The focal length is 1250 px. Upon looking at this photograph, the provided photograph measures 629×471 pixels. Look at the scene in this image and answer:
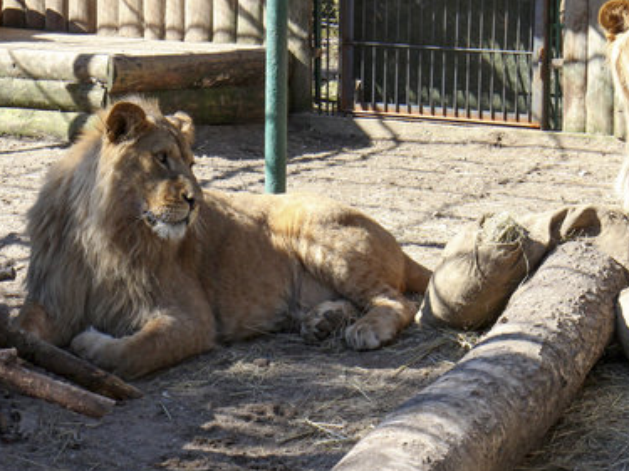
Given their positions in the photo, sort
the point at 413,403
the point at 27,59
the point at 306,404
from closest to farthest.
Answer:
the point at 413,403 < the point at 306,404 < the point at 27,59

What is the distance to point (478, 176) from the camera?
9.26 meters

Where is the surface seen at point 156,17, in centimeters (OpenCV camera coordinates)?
(-146, -202, 1160)

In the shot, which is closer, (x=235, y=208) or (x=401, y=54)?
(x=235, y=208)

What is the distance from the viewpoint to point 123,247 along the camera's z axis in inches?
204

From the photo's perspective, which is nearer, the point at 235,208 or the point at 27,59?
the point at 235,208

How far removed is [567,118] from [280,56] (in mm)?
4192

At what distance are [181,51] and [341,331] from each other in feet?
17.1

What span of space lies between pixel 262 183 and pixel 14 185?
1715 mm

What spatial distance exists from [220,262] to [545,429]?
1.82 metres

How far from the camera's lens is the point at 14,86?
34.1ft

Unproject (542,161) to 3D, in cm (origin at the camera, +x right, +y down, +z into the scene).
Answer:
(179, -58, 979)

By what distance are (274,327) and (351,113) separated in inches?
218

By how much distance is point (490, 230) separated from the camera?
5.64 m

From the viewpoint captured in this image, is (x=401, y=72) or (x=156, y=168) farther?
(x=401, y=72)

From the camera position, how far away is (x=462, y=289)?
5554mm

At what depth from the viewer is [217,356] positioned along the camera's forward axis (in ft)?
17.8

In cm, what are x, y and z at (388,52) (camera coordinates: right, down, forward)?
(65, -162, 1104)

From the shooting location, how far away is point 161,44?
11.0m

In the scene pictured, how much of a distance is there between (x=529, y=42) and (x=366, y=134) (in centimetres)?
158

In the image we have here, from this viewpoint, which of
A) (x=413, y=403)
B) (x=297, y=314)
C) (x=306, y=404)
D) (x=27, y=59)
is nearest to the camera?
(x=413, y=403)

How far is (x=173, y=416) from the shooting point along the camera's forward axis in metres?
4.73

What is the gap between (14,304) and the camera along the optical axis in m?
5.95
